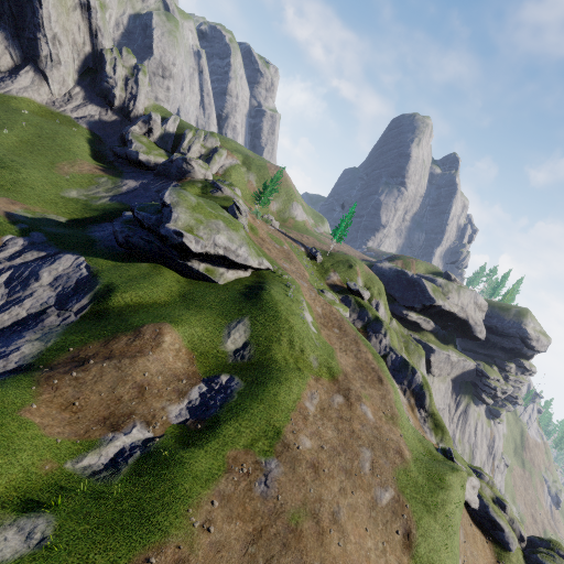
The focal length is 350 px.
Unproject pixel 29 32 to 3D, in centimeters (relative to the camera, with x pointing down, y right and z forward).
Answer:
(-4150, -4180, 6376)

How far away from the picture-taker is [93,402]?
21.2 meters

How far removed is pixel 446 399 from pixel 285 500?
61.8 meters

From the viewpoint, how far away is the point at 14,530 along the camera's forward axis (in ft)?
45.5

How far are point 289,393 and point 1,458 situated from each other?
15854 mm

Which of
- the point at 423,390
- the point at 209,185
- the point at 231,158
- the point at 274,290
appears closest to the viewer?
the point at 274,290

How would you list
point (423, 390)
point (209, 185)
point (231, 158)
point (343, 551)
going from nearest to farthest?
point (343, 551), point (423, 390), point (209, 185), point (231, 158)

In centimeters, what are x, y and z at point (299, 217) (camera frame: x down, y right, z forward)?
(-1407, 408, 7805)

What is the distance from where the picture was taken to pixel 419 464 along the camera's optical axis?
2556 cm

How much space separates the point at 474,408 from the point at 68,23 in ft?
356

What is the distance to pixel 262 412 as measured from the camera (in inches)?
900

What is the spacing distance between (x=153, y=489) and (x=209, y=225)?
24943 mm

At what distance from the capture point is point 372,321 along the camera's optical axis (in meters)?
50.0

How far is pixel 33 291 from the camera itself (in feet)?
100

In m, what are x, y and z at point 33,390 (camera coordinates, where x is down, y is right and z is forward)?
(6.05, -13.64, 20.47)

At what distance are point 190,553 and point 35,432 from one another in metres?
9.61

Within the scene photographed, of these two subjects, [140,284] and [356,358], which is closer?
[140,284]

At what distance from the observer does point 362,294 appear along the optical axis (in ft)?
179

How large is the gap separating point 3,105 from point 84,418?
61.4 m

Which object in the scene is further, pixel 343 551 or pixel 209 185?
pixel 209 185

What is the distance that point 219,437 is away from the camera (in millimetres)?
20446

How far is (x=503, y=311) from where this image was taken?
249 ft

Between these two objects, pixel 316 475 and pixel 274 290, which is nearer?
pixel 316 475
